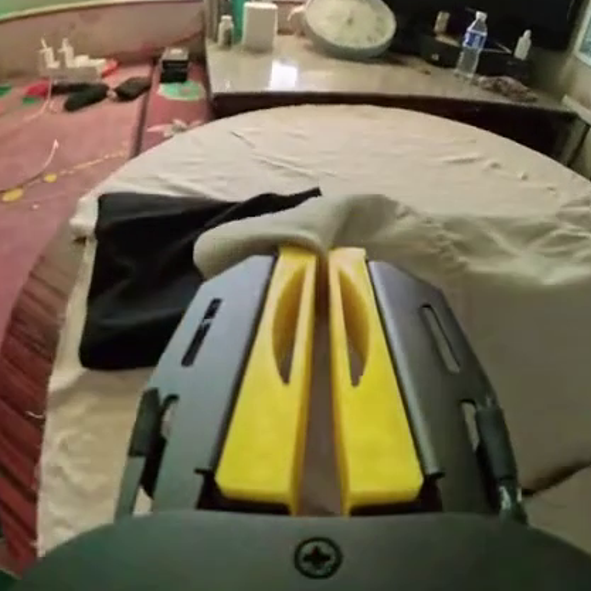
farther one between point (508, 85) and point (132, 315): Point (508, 85).
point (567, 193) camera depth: 2.9 ft.
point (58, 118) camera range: 3.7 ft.
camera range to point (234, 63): 3.9 ft.
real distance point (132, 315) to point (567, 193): 3.5 ft.
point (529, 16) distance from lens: 4.2 ft.
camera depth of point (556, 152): 4.7 ft.
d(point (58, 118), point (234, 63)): 2.1 ft.
